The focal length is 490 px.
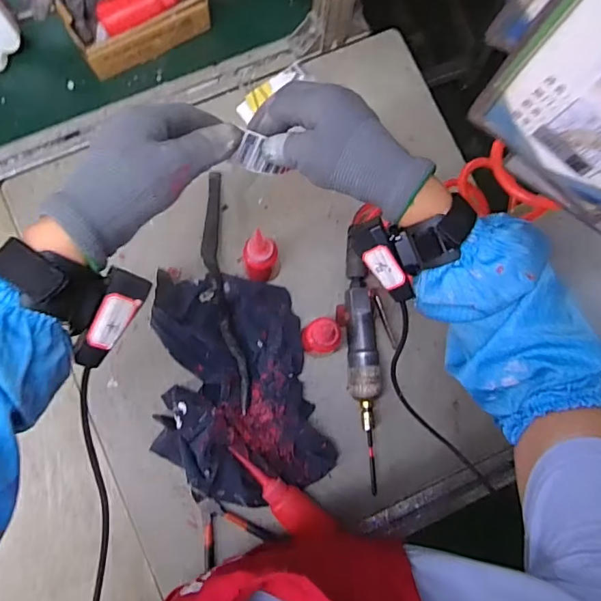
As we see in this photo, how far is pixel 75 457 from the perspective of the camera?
2.016 feet

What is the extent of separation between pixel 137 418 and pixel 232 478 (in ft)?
0.481

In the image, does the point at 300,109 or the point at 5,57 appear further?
the point at 5,57

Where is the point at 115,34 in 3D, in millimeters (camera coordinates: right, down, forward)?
(-243, -349, 644)

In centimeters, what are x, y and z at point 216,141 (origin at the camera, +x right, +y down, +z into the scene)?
(-5.8, -10.9, 33.9)

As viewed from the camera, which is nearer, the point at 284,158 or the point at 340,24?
the point at 284,158

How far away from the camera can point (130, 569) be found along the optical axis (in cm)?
59.7

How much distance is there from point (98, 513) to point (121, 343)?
212mm

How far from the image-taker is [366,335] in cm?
63.2

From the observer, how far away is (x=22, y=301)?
28.1 cm

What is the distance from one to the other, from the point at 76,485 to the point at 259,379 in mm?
263

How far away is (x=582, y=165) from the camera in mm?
208

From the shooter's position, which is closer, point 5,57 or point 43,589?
point 43,589

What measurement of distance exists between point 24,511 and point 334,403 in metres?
0.408

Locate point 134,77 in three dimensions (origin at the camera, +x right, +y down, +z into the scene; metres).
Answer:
(-0.231, -0.311, 0.684)

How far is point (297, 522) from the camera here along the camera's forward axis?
23.09 inches

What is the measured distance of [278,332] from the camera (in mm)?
618

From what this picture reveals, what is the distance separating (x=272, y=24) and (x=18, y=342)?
0.614m

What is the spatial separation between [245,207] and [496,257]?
407mm

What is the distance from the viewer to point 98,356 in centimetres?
33.9

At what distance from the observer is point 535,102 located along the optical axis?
7.86 inches

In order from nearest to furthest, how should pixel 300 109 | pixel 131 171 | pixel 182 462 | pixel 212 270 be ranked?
pixel 131 171 < pixel 300 109 < pixel 182 462 < pixel 212 270

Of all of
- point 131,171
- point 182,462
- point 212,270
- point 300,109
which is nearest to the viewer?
point 131,171
